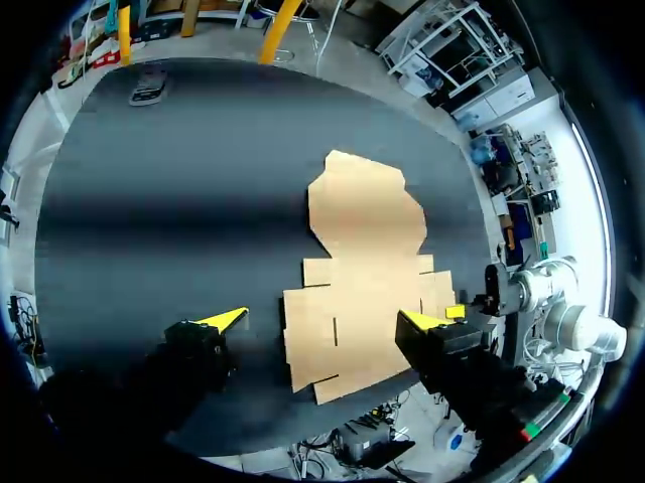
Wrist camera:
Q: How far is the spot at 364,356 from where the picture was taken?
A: 28.6 cm
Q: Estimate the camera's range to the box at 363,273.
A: 31.7 cm
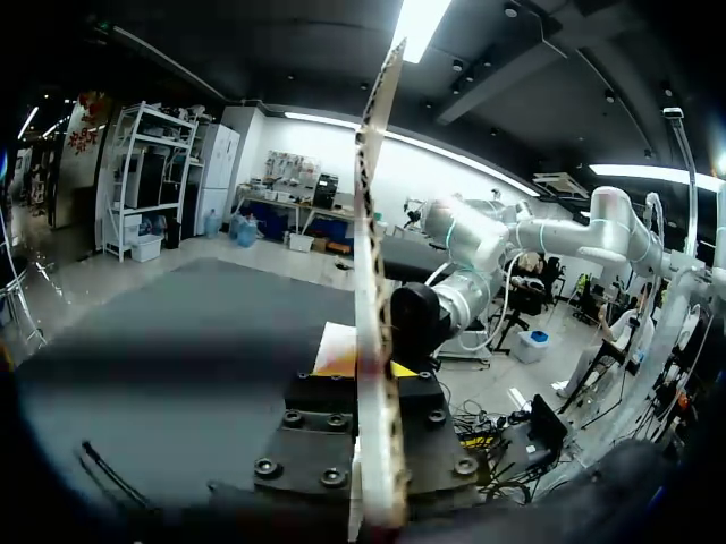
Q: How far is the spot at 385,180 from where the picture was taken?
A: 471.4 cm
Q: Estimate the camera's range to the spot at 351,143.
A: 453.5 cm
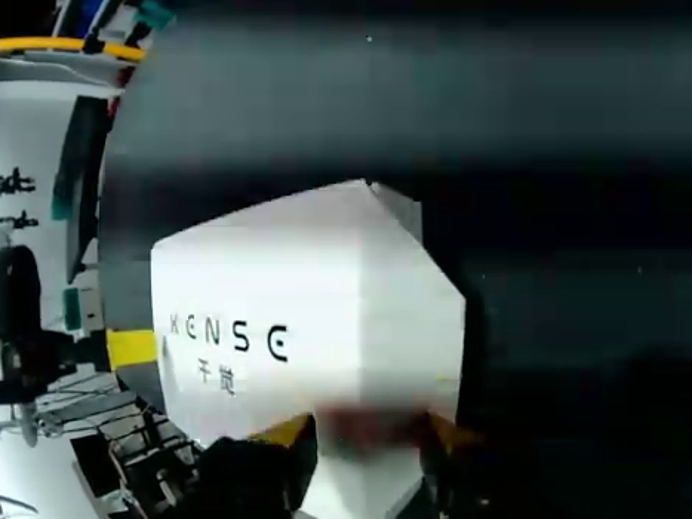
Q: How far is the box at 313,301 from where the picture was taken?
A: 11.8 cm
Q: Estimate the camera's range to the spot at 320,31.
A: 17.3 cm
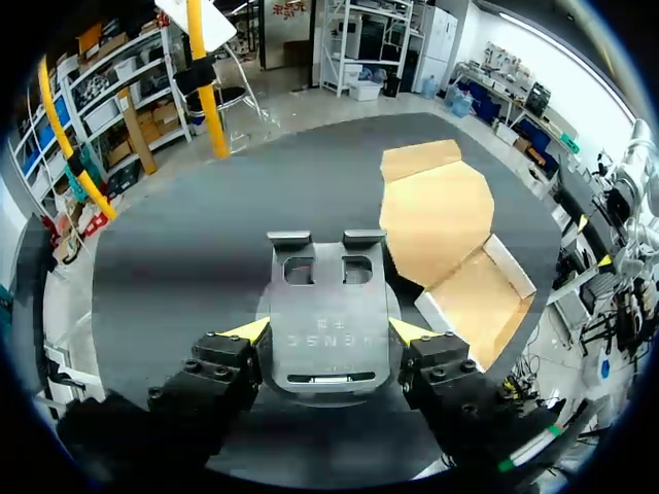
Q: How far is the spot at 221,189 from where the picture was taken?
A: 37.8 cm
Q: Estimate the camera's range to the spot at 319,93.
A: 267.4 cm
